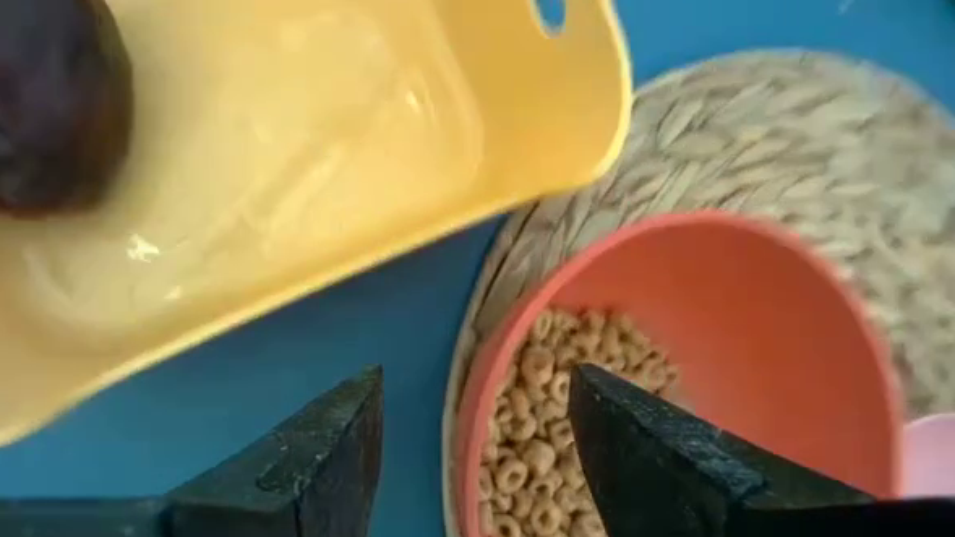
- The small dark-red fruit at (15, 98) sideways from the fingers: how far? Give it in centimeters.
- left by 11.7 centimeters
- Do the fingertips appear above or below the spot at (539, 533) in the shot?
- above
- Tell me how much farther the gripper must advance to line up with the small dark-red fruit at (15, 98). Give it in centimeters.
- 4.2 centimeters
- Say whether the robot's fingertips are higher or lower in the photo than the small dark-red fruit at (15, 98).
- lower
